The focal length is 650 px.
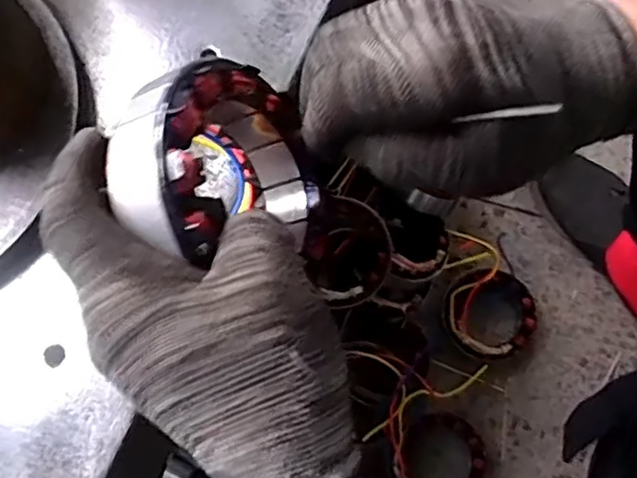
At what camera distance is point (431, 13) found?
262mm

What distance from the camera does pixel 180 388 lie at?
224mm

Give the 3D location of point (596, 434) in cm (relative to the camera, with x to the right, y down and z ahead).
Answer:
(20.5, 14.4, 48.1)

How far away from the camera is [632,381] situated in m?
0.472

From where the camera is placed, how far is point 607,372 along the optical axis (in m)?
0.817

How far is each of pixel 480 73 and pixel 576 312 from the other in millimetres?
673

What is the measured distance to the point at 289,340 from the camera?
22.3cm

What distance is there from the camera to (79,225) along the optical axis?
0.778ft

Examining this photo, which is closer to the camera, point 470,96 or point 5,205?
point 470,96

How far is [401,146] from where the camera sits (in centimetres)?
27.1

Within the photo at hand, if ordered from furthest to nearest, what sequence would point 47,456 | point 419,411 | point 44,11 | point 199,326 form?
point 419,411 > point 44,11 > point 47,456 > point 199,326

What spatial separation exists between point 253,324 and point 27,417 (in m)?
0.249

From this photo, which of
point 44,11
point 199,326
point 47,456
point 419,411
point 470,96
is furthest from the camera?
point 419,411

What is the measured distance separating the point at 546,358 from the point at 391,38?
658 mm

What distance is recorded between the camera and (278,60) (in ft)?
1.515

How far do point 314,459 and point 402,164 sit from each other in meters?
0.121

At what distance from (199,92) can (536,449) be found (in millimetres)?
699

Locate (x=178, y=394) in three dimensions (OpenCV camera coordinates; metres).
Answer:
(-0.048, 0.054, 0.226)

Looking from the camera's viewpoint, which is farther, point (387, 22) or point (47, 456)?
point (47, 456)

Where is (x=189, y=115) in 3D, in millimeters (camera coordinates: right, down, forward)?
(-52, -49, 260)

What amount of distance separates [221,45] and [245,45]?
0.057ft

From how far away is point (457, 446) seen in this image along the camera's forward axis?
2.707 ft

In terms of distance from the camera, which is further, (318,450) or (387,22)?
(387,22)
